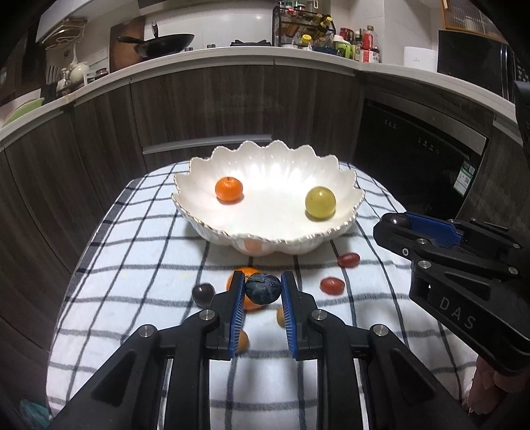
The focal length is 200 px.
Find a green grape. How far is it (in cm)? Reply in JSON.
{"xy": [321, 203], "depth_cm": 28.3}
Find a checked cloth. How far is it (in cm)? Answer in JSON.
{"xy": [142, 263], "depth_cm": 24.1}
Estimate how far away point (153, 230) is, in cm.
28.9
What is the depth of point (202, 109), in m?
0.694
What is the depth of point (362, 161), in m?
0.813
